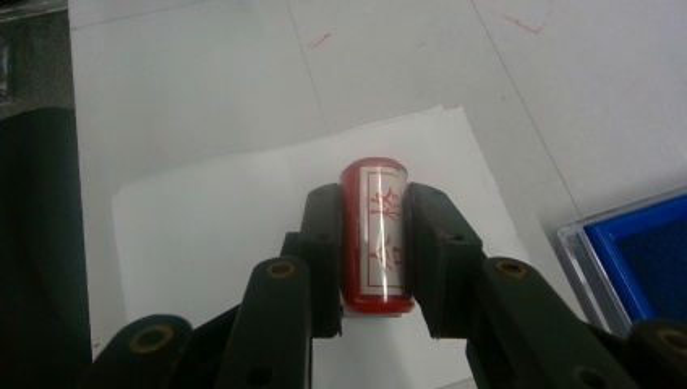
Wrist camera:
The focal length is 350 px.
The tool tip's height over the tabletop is 3.1 centimeters.
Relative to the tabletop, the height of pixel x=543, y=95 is 0.0 centimeters.
